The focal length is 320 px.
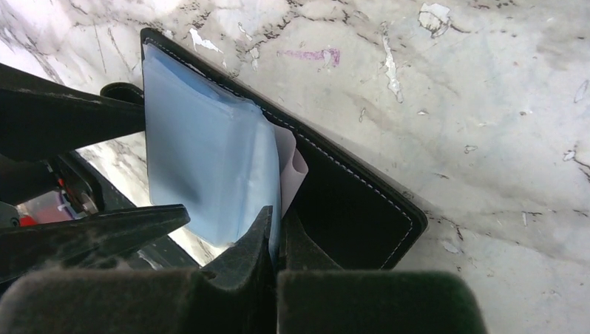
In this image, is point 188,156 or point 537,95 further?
point 188,156

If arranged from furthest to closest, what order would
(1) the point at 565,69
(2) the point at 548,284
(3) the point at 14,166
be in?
(3) the point at 14,166, (2) the point at 548,284, (1) the point at 565,69

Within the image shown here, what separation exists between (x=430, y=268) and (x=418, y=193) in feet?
0.106

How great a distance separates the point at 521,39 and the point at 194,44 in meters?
0.123

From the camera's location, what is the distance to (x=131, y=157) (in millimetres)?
241

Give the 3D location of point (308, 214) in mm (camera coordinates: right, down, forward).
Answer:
(6, 20, 138)

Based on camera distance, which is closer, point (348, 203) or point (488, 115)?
point (488, 115)

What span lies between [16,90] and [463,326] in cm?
17.2

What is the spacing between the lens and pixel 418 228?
0.363 feet

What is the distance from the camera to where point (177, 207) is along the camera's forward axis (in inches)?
6.14

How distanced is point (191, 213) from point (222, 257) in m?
0.102

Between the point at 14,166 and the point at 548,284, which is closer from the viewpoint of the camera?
the point at 548,284

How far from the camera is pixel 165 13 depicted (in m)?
0.148

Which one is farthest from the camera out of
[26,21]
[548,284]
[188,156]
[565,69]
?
[26,21]

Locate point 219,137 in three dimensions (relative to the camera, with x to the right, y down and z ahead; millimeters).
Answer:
(-34, -13, 145)

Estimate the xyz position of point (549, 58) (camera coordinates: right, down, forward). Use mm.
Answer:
(59, -25, 74)

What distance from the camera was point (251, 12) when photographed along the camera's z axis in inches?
4.70

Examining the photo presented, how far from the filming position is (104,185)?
1.022 feet

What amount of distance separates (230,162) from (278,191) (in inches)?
1.08

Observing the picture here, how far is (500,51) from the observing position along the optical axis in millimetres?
79

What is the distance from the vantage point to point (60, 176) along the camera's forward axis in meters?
0.354

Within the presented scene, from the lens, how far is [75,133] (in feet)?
0.532

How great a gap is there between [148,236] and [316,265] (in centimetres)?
10.1
